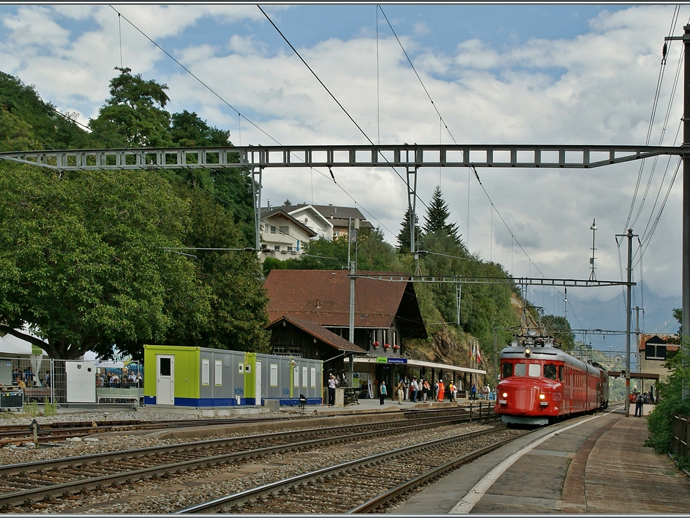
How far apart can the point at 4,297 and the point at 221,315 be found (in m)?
15.1

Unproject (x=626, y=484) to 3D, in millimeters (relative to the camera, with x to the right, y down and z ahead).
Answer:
(4646, 3721, 13454)

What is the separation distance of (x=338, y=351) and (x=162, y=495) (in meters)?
36.0

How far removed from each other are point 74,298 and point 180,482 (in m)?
22.2

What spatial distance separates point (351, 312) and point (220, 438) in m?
25.5

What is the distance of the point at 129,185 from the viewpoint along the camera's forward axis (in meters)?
35.5

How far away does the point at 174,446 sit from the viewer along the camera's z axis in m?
16.1

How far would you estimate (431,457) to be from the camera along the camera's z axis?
17.9 metres

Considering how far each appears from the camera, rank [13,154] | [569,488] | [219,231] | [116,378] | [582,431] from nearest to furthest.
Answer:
1. [569,488]
2. [13,154]
3. [582,431]
4. [116,378]
5. [219,231]

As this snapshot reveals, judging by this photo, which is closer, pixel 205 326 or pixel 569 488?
pixel 569 488

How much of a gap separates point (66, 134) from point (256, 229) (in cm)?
5416

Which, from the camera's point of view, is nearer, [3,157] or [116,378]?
[3,157]

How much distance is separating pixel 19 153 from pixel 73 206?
10.6 metres

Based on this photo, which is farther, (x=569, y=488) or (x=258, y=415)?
(x=258, y=415)

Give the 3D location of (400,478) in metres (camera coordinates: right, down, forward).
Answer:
(0.94, 3.71, 13.75)

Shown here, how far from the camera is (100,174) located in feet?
116

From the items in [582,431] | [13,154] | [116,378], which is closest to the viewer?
[13,154]

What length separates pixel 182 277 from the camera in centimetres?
3729

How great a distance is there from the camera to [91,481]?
11.4 meters

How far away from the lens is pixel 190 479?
1284 centimetres

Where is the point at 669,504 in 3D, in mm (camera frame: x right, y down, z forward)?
(4607, 3481, 11595)

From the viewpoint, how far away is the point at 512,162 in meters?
18.9

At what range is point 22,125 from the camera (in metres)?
61.1
